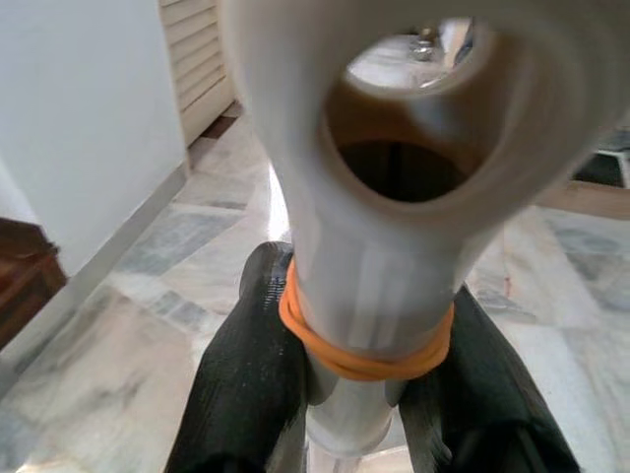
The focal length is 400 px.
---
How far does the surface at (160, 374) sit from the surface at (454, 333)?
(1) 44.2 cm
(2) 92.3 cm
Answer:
2
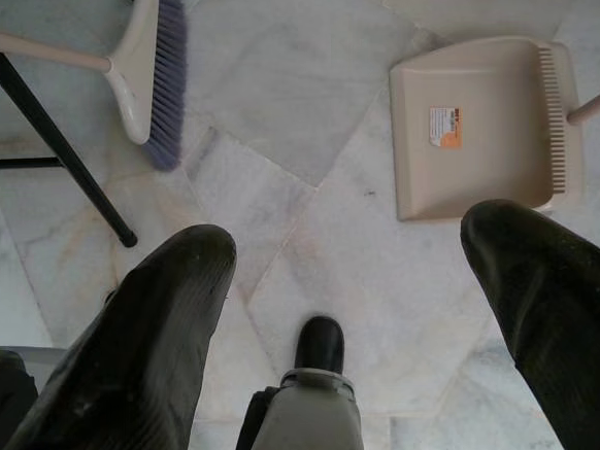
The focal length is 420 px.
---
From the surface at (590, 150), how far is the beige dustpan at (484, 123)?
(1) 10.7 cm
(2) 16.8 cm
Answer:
2
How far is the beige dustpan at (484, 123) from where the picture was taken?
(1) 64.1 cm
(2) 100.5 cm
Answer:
1
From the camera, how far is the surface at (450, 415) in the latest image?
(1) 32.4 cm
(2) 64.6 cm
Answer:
2
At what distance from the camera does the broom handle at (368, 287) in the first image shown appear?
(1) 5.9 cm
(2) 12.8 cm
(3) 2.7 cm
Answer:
1
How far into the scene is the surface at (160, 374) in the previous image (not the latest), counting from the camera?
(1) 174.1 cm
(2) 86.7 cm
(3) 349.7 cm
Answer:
2
